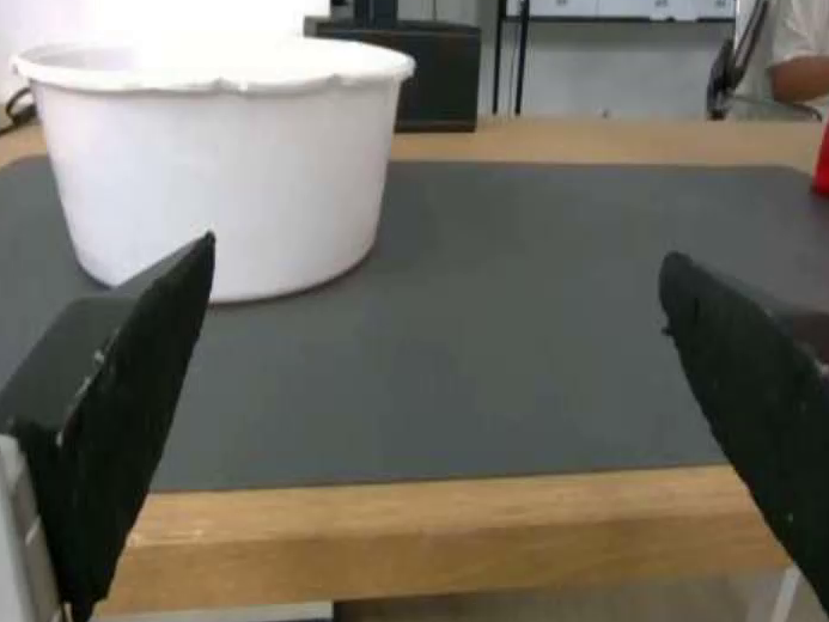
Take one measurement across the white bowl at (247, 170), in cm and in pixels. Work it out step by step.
True span: about 18.0 cm
Opposite edges: (55, 176), (385, 166)
Apparent span = sqrt((385 - 55)^2 + (176 - 166)^2) = 330 px
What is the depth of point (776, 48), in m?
1.910
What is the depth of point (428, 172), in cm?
55.6
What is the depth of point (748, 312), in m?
0.097
